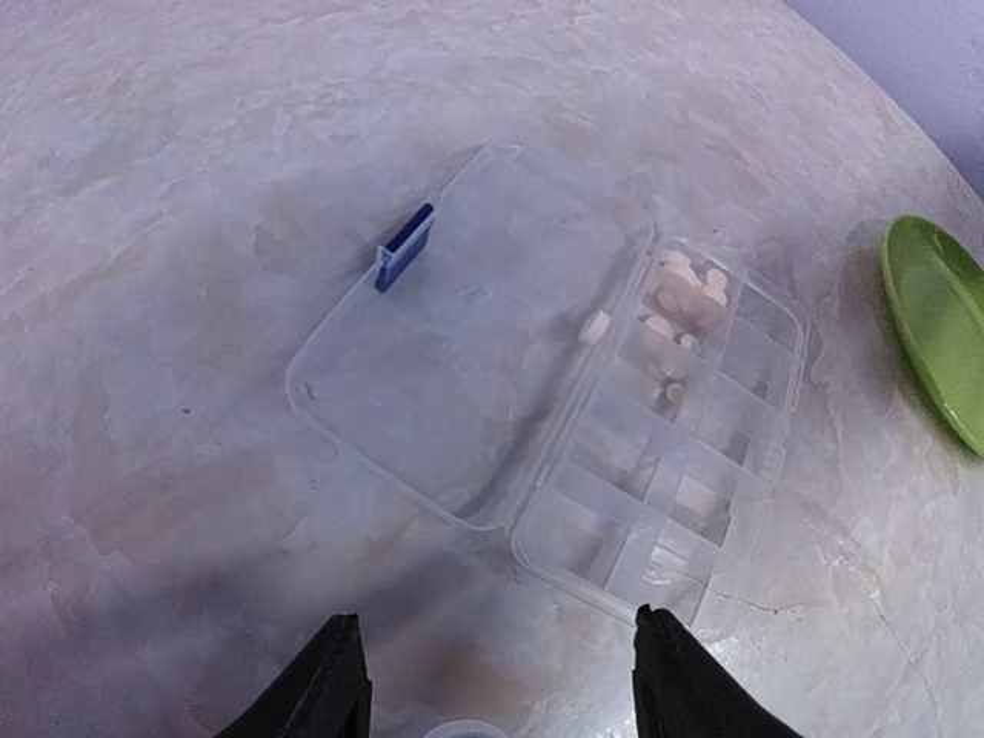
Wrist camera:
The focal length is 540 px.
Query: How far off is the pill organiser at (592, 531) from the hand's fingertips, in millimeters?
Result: 60 millimeters
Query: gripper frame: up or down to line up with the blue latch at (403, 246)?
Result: up
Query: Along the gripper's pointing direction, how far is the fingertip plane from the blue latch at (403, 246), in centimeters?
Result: 10.0 centimeters
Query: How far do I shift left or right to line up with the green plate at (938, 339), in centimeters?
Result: right by 23.0 centimeters
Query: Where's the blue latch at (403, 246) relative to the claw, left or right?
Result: left
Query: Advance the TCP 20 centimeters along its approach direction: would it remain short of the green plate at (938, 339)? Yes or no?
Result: no
